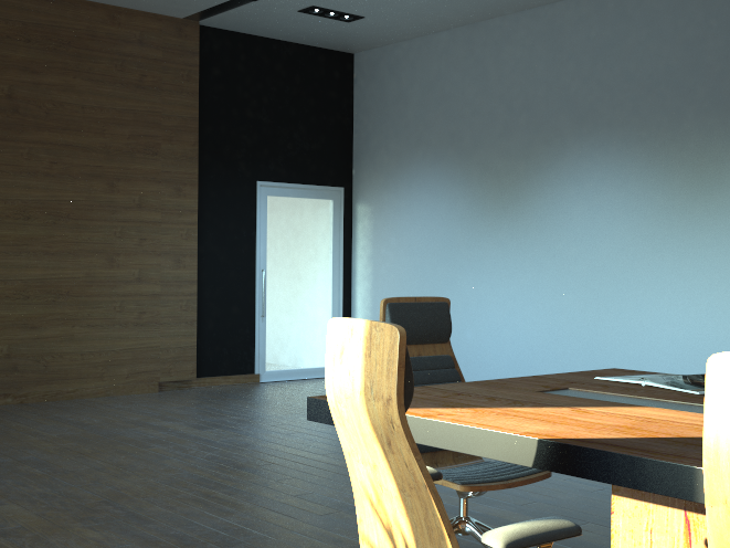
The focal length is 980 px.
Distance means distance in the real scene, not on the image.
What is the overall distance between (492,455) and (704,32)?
6.27m

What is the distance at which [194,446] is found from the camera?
6.70 meters

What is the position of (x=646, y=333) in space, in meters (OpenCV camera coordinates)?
(2.38, 0.50, 8.39)

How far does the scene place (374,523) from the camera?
254cm

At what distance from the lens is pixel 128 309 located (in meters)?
9.34

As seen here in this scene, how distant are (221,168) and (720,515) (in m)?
8.88

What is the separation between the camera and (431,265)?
10.3 meters

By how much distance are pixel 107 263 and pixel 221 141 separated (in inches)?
72.6

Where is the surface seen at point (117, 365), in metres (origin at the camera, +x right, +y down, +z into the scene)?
(-2.37, 0.87, 9.27)

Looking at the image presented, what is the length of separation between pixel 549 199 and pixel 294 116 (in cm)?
312

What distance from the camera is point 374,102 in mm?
11020

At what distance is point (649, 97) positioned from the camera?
330 inches

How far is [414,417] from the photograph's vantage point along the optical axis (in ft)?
9.79

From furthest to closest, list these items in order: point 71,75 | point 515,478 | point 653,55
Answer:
1. point 71,75
2. point 653,55
3. point 515,478

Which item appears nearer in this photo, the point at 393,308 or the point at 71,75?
the point at 393,308

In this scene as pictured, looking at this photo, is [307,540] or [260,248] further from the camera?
[260,248]

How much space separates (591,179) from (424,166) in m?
2.14

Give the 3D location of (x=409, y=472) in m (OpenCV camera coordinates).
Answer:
(0.10, 0.45, 2.24)

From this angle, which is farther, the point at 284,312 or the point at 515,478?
the point at 284,312

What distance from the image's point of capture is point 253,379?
10.4 m

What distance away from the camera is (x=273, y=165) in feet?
34.7

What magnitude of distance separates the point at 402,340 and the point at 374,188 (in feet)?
29.2

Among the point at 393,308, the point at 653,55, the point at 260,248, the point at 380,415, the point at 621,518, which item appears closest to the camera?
the point at 380,415
